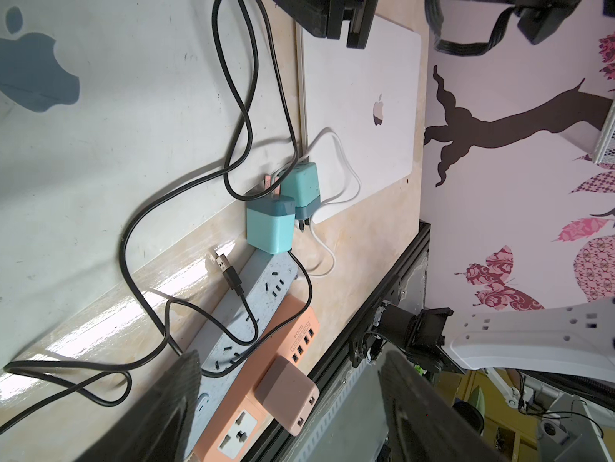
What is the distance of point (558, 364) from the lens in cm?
29.5

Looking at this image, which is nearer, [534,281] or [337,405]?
[337,405]

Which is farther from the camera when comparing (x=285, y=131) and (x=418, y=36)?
(x=418, y=36)

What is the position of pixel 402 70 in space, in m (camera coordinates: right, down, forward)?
(0.145, -0.232, 0.405)

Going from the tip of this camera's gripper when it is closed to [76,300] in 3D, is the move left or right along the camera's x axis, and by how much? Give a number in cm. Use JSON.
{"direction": "left", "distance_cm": 12.1}

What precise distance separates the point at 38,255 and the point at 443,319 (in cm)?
51.2

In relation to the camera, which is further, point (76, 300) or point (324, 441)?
point (324, 441)

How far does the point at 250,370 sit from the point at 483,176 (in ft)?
2.093

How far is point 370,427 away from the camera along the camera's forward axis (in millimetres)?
653

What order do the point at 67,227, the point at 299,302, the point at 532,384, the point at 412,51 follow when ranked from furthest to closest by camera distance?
the point at 532,384, the point at 412,51, the point at 299,302, the point at 67,227

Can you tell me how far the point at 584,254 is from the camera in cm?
58.2

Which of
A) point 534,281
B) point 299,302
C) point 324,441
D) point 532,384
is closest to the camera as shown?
point 299,302

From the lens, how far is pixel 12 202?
108 millimetres

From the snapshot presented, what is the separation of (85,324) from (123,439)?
0.135 m

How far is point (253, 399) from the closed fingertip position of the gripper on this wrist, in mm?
186

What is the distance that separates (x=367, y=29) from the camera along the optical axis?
0.537 ft

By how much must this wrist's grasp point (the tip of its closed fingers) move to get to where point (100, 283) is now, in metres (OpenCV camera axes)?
(-0.113, -0.019, 0.045)

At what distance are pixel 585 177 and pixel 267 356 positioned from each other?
0.663 meters

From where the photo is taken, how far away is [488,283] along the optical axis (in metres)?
0.722

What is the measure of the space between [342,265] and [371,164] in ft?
0.479

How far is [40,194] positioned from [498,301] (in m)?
0.894

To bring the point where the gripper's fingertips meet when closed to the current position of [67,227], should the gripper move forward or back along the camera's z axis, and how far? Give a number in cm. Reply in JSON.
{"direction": "forward", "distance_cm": 2.9}

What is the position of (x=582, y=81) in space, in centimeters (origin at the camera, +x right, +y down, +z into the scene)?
(47.4, -24.4, 48.0)

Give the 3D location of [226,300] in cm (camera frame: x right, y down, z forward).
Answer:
(-7.2, 5.7, 22.7)

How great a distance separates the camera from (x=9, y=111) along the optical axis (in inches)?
4.01

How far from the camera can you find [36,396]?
0.458 feet

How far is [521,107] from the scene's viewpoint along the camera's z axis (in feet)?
1.764
